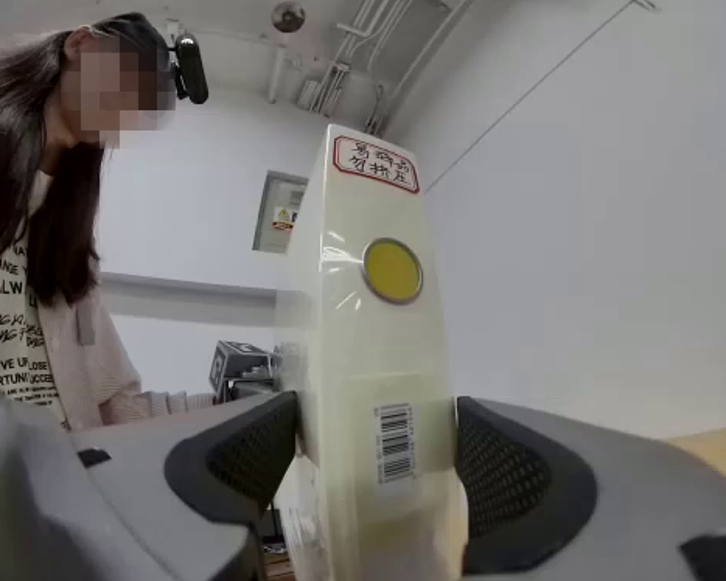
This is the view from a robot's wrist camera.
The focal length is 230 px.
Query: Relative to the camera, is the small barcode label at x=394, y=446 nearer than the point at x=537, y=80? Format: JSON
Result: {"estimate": true}
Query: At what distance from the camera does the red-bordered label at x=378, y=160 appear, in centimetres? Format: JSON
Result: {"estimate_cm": 10.3}
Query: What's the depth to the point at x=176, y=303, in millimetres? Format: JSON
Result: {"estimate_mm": 912}
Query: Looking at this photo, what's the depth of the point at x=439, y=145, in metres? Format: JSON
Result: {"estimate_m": 1.150}
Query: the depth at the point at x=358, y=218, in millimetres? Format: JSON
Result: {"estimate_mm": 100}
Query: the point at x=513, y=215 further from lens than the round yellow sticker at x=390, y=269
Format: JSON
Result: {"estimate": true}
